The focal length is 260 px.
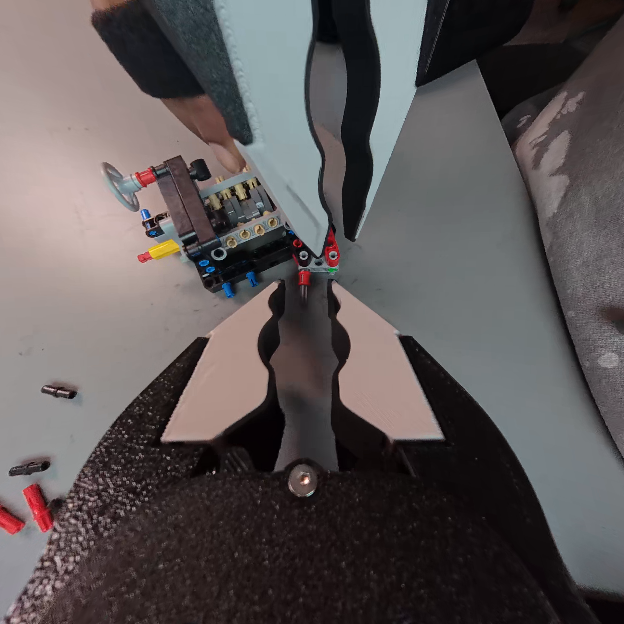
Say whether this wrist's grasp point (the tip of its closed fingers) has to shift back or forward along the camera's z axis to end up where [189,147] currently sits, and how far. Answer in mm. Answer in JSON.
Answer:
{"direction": "forward", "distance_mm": 38}

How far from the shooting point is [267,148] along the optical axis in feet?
0.266

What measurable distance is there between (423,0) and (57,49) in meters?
0.297

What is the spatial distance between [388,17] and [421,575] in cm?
13.0

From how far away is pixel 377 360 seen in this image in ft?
0.281

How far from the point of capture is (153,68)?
75mm

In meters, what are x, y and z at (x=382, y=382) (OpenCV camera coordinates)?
(0.021, 0.021, 0.078)

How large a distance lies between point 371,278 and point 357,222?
0.051 m

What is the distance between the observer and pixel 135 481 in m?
0.055

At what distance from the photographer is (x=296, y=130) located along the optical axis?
0.082m

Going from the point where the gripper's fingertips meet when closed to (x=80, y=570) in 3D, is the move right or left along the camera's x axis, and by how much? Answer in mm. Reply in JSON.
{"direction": "left", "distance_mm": 37}

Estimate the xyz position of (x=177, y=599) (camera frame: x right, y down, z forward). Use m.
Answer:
(-0.020, 0.042, 0.038)

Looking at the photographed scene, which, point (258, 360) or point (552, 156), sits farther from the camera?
point (552, 156)

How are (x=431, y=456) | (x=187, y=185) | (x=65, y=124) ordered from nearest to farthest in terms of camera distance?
(x=431, y=456) < (x=187, y=185) < (x=65, y=124)

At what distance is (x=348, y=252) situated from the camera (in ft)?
0.566

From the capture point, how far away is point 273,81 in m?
0.071

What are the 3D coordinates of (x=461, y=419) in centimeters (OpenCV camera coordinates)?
(3.9, 2.8, 6.8)

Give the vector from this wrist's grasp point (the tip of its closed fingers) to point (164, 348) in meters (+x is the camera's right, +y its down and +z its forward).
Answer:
(-0.087, 0.036, 0.002)

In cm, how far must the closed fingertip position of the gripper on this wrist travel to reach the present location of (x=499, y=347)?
11.9

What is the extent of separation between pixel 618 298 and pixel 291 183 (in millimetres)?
171

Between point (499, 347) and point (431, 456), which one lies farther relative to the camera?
point (499, 347)

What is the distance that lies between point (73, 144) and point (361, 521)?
0.916 ft

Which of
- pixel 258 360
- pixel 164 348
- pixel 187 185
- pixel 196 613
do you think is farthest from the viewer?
pixel 164 348

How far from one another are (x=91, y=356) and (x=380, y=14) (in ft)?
0.658

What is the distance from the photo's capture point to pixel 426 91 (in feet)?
0.679

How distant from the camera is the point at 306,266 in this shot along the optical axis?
0.501 ft

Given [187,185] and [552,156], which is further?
[552,156]
